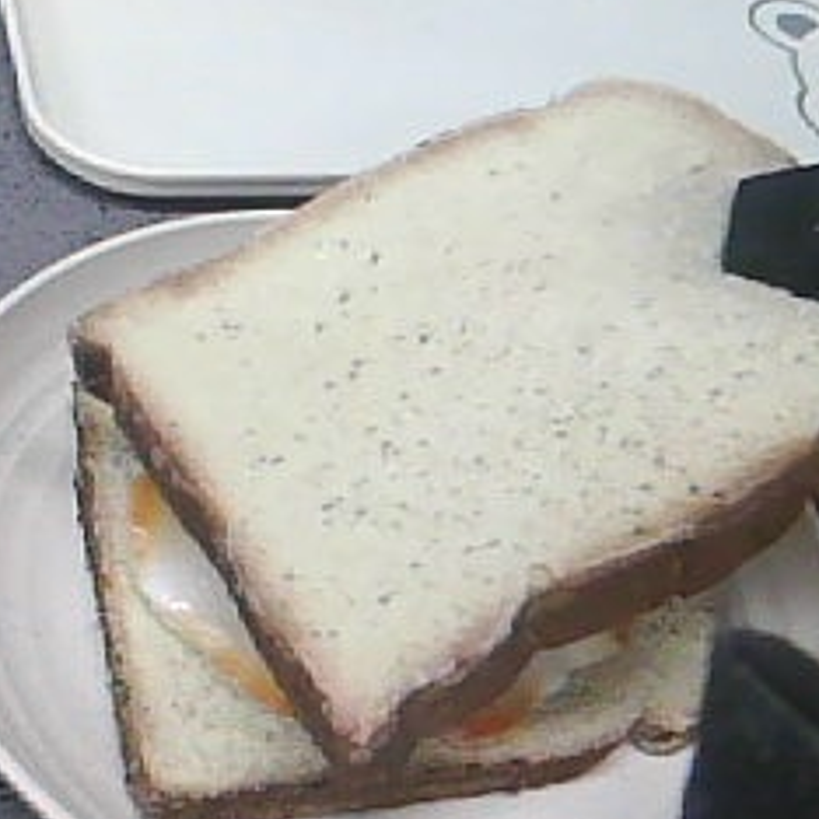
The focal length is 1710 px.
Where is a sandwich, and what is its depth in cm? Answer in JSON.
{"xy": [467, 428], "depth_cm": 30.0}
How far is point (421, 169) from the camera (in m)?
0.34
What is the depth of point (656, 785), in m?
0.34
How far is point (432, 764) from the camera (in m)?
0.31
